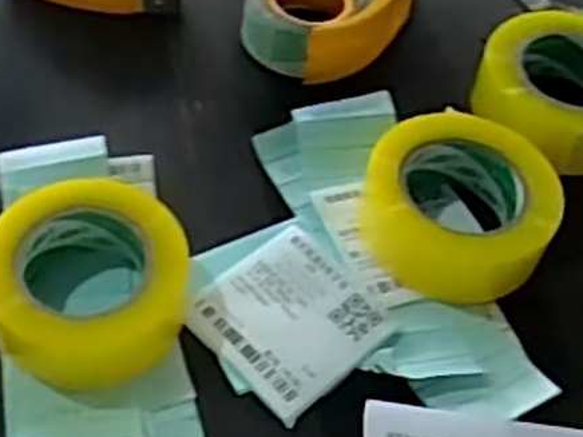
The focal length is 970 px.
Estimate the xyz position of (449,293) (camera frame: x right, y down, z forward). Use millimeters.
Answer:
(109, 52, 686)

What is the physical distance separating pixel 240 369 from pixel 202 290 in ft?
0.208

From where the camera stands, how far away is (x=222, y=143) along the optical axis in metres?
0.739

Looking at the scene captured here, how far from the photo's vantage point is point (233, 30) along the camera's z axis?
827mm

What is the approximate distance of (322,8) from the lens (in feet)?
2.625

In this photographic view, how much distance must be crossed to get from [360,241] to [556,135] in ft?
0.571

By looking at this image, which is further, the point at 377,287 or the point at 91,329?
the point at 377,287

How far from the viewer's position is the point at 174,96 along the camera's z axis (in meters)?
0.771

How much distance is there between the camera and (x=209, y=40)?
81.8 cm

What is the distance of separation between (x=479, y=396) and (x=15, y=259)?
306 millimetres

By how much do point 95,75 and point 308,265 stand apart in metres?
0.253

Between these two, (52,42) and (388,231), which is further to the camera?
(52,42)

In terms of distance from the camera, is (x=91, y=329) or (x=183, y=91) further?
(x=183, y=91)

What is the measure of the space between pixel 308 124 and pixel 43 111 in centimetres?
20.9

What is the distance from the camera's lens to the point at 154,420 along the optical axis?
596 millimetres

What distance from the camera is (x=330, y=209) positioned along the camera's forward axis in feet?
2.333

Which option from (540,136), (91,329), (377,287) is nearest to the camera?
(91,329)

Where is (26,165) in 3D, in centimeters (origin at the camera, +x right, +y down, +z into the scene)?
(-19.6, -3.9, 69.8)

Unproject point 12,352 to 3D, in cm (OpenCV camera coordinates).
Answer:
(-18.1, 8.7, 61.4)

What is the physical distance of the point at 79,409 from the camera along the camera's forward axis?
592 mm

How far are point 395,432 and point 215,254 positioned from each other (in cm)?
30.8

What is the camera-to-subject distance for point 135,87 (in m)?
0.775

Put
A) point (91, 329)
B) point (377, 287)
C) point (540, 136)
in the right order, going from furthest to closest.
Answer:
point (540, 136) → point (377, 287) → point (91, 329)
